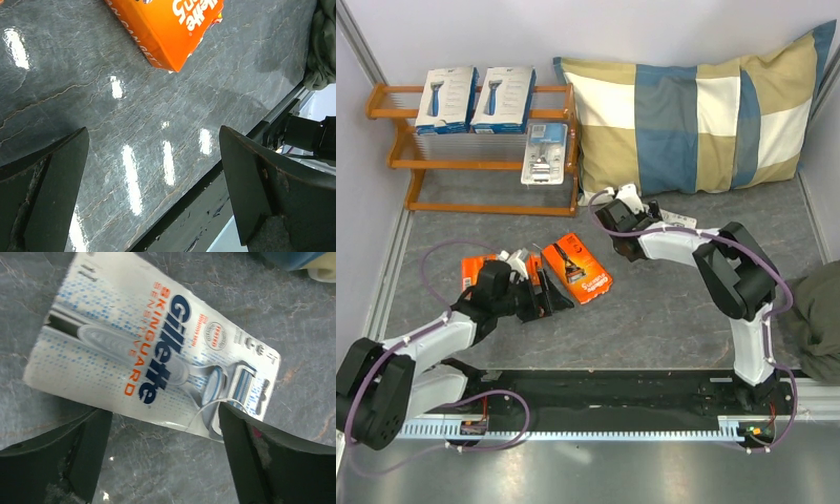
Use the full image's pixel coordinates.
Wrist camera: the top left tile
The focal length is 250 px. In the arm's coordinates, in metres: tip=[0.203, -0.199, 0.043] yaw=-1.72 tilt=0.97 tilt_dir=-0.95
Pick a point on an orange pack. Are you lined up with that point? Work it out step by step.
Orange pack: pixel (171, 3)
Spot straight below the gripper: (116, 120)
Offset right in the image ~ 0.031 m
Offset up in the image ~ 0.078 m
Image right, in the arm's axes = (cos(yaw), sin(yaw)) = (cos(-1.72), sin(-1.72)) = (-0.149, -0.989)
Image up, in the arm's axes = (-sin(yaw), cos(yaw)) = (0.989, -0.149)
Move = offset right * image right + offset up * image up = 0.031 * (-0.149, -0.989) + 0.078 * (0.989, -0.149) = (0.073, -0.042) m
Goal = tip + move = (0.203, -0.199) + (0.073, -0.042) = (0.276, -0.241) m
Distance to move = sqrt(0.073**2 + (-0.042)**2) = 0.084 m
Lined up (within 0.02 m)? 0.084 >= 0.02, so no
